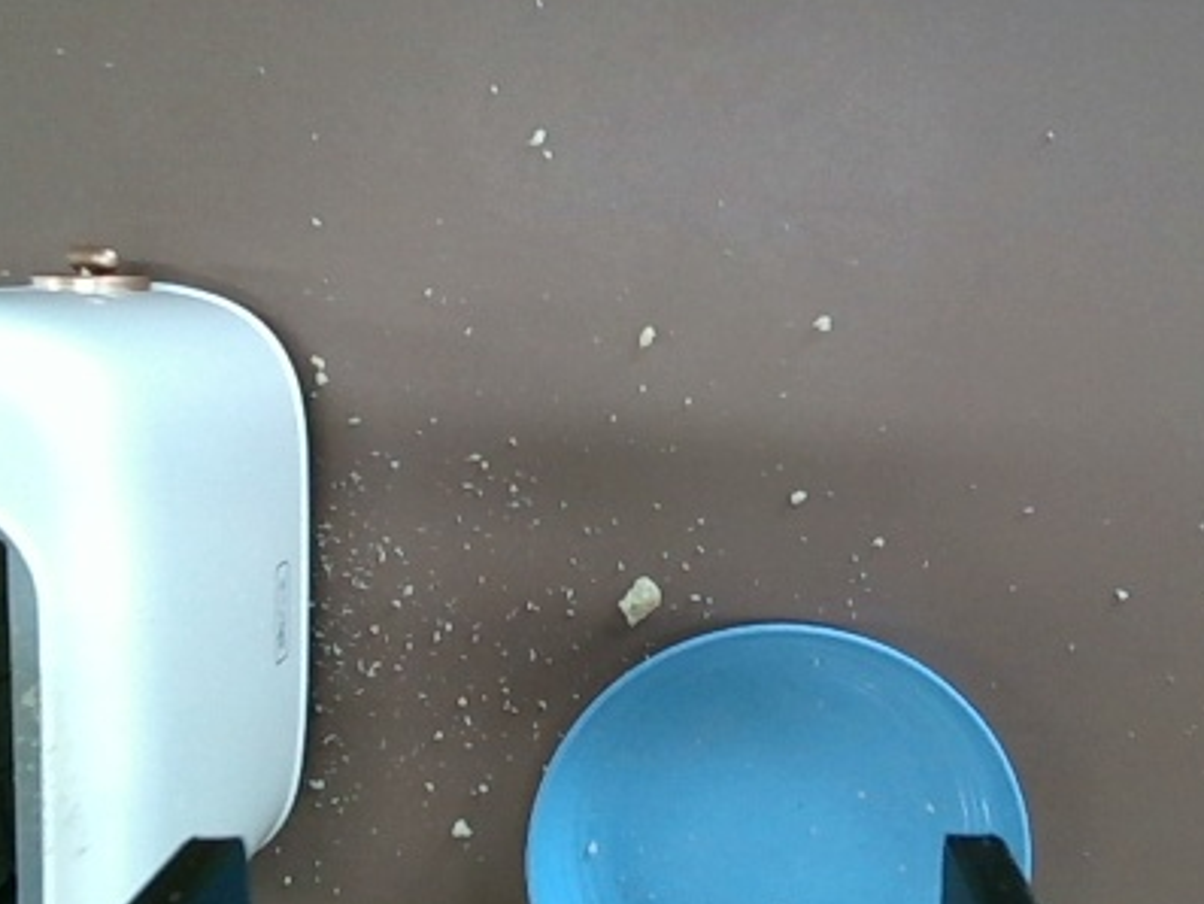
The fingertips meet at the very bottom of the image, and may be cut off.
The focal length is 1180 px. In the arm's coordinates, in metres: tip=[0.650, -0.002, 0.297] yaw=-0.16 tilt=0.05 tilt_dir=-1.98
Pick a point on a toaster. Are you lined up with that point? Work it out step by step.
Toaster: pixel (53, 471)
Where the gripper would land: (659, 467)
Gap right in the picture ~ -0.153 m
Gap up in the picture ~ 0.031 m
Picture right, in the arm's axes = (cos(yaw), sin(yaw)) = (cos(-0.16), sin(-0.16)) = (0.987, -0.159)
Picture up, in the arm's axes = (-sin(yaw), cos(yaw)) = (0.159, 0.987)
Move = gap right * picture right + gap up * picture up = -0.153 * (0.987, -0.159) + 0.031 * (0.159, 0.987) = (-0.146, 0.055) m
Target = tip + move = (0.650, -0.002) + (-0.146, 0.055) = (0.504, 0.053) m
Length of the move = sqrt((-0.146)**2 + 0.055**2) = 0.156 m
Lined up (within 0.02 m)? 0.156 >= 0.02, so no
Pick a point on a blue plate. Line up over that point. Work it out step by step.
Blue plate: pixel (741, 820)
Where the gripper would land: (659, 467)
Gap right in the picture ~ 0.030 m
Gap up in the picture ~ -0.144 m
Picture right, in the arm's axes = (cos(yaw), sin(yaw)) = (cos(-0.16), sin(-0.16)) = (0.987, -0.159)
Picture up, in the arm's axes = (-sin(yaw), cos(yaw)) = (0.159, 0.987)
Move = gap right * picture right + gap up * picture up = 0.030 * (0.987, -0.159) + (-0.144) * (0.159, 0.987) = (0.007, -0.147) m
Target = tip + move = (0.650, -0.002) + (0.007, -0.147) = (0.657, -0.149) m
Length of the move = sqrt(0.007**2 + (-0.147)**2) = 0.147 m
Lined up before the move (within 0.02 m)? 0.147 >= 0.02, so no
